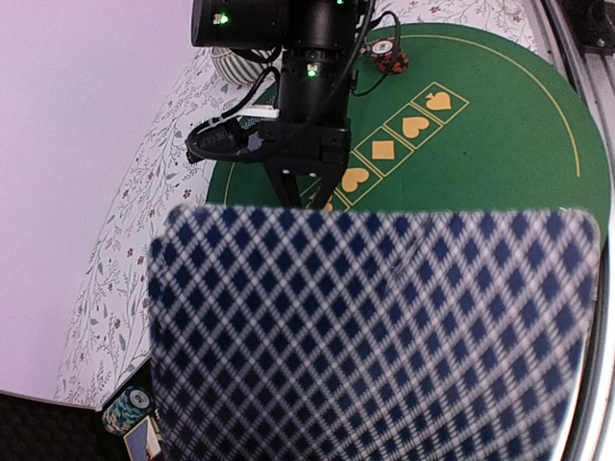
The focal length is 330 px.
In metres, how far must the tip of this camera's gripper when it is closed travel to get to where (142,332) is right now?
0.39

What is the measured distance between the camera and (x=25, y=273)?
427 millimetres

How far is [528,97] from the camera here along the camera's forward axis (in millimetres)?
282

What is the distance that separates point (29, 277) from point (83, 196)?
0.604 feet

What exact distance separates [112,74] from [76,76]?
8.2cm

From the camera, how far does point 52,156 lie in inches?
17.99

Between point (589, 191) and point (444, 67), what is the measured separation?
8.86 inches

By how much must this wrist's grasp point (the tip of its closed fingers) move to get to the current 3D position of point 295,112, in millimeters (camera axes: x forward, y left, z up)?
(137, 7, 135)

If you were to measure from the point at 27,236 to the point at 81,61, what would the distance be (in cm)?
33.8

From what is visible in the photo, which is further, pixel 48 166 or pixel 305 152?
pixel 48 166

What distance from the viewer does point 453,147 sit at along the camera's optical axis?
302 millimetres

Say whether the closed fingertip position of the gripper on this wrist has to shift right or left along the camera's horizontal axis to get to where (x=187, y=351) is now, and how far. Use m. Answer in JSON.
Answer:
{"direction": "left", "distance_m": 0.020}

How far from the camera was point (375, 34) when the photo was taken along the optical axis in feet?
1.40

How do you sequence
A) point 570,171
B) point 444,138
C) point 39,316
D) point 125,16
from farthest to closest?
point 125,16 > point 39,316 > point 444,138 > point 570,171

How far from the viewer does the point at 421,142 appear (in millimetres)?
322

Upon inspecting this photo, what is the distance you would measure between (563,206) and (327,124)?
21.9cm

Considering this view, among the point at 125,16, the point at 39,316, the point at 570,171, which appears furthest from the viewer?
the point at 125,16

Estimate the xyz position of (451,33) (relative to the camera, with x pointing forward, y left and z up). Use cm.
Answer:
(36.5, -20.0, 26.4)

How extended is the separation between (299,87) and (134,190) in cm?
45.4

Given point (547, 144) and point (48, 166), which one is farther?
point (48, 166)

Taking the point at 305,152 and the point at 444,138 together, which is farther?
the point at 444,138

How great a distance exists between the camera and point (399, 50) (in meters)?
0.36

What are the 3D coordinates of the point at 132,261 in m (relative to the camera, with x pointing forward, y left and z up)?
(0.467, 0.274, -0.056)

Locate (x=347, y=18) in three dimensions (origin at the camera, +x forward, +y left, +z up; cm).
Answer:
(20.5, -3.1, 15.1)

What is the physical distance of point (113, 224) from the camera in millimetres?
541

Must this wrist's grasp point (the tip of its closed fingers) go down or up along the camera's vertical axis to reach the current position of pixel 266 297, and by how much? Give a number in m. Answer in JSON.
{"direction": "up", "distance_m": 0.041}

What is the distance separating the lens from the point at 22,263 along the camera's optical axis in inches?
16.60
